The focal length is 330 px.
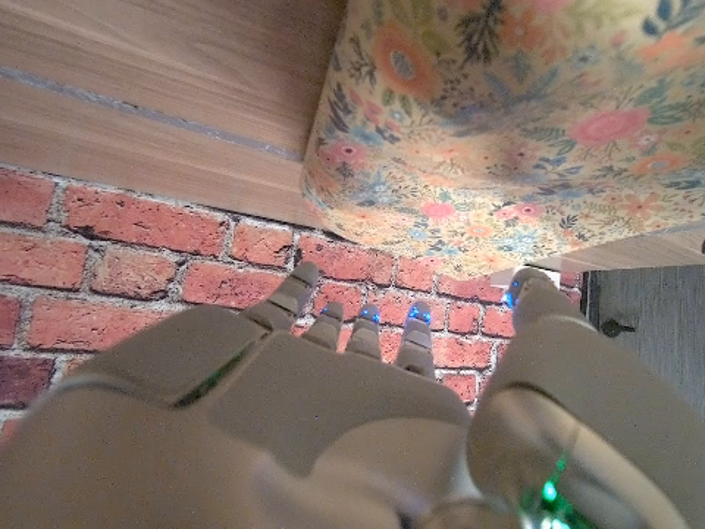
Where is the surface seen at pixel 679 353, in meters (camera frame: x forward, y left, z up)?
(1.222, -1.412, -0.354)

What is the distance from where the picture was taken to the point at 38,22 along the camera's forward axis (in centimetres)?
18.7

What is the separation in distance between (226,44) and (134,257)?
40.1 centimetres

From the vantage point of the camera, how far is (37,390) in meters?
0.453

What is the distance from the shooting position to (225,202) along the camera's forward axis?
47.5 centimetres

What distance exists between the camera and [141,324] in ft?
1.602

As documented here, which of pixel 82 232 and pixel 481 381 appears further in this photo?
pixel 481 381

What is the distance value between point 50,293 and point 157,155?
0.262 metres

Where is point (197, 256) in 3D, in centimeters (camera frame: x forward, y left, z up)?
(51.6, 22.2, 1.0)

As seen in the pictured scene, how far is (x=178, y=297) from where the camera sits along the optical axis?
503 mm

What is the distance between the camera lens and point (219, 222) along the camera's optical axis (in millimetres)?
526

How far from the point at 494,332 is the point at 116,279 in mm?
671

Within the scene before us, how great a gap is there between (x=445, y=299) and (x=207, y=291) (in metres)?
0.427

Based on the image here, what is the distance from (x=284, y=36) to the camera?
163mm

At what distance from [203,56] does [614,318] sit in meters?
1.951

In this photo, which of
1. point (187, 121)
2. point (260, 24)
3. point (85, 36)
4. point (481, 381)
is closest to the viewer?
point (260, 24)

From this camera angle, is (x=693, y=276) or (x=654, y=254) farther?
(x=693, y=276)

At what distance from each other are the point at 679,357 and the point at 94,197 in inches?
76.60

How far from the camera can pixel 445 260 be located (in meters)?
0.293

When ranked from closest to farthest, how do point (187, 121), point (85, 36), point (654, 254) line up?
point (85, 36) → point (187, 121) → point (654, 254)

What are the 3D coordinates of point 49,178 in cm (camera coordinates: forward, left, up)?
(47.0, 37.5, 9.9)

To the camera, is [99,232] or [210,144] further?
[99,232]

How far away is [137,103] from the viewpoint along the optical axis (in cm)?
25.0
